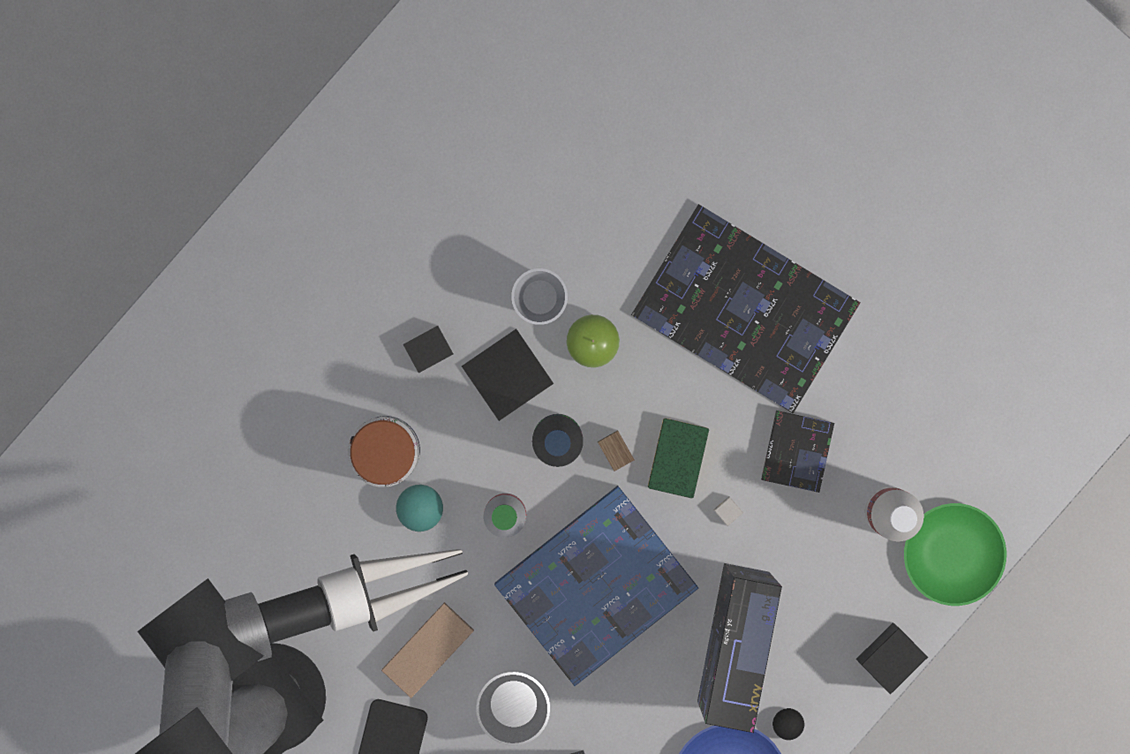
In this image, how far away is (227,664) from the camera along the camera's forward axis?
501.9 cm

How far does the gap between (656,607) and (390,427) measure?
15.16 inches

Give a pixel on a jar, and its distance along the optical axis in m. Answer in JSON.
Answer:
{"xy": [383, 451], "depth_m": 5.355}

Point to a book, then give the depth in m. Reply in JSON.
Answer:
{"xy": [745, 308], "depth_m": 5.452}

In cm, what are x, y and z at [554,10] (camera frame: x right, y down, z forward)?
(-1.2, -44.0, 546.4)

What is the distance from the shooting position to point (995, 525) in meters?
5.442

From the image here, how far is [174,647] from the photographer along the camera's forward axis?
5.024m

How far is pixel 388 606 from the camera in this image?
5098 mm

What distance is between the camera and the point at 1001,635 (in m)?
6.092

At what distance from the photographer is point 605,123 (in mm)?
5466

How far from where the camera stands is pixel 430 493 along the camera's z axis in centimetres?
542.4

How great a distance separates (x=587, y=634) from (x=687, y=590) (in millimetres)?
130

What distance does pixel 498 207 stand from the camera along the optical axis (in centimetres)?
546.6

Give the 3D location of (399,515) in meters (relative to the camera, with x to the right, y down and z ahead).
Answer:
(-0.197, 0.165, 5.428)

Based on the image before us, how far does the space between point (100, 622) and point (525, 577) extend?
0.518 m

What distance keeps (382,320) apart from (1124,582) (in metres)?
1.201
